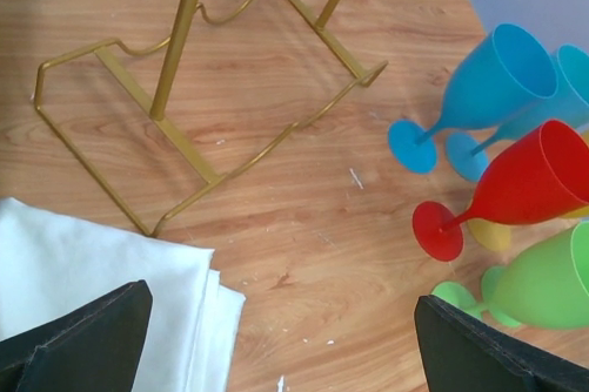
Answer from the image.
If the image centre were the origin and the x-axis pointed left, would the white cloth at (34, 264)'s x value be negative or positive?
positive
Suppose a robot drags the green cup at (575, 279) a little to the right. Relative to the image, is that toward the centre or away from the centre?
away from the centre
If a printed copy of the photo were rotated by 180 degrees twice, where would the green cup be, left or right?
right
